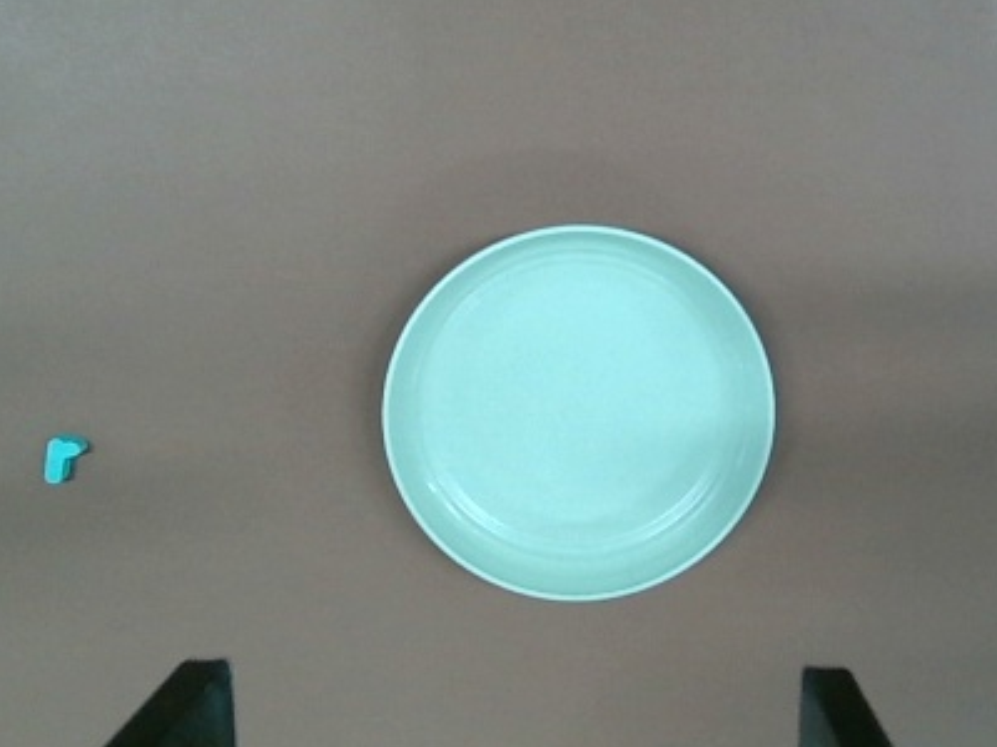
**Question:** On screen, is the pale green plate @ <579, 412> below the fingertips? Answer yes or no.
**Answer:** No.

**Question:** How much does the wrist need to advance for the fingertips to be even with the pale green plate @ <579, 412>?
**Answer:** 13.4in.

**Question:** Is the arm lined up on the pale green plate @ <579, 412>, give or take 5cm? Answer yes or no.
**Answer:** Yes.

